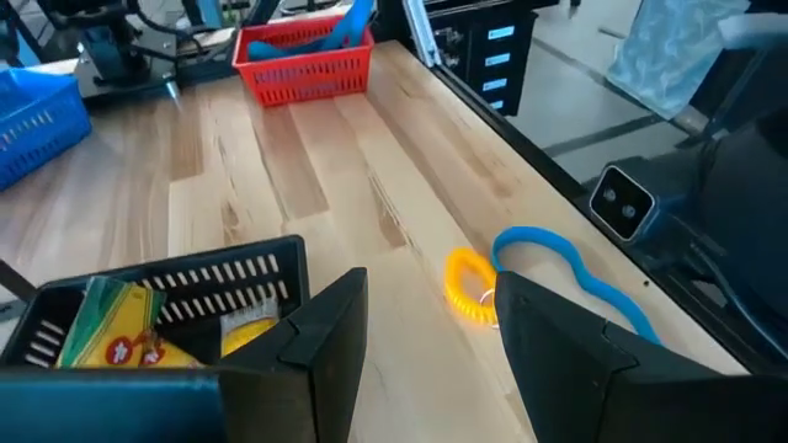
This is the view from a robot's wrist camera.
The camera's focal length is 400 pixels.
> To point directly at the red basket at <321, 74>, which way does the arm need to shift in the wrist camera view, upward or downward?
up
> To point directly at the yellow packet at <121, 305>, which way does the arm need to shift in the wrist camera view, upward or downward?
down
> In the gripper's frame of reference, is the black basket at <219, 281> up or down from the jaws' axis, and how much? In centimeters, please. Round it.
down by 6 cm
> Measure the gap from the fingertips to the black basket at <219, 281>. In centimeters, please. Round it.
18 cm
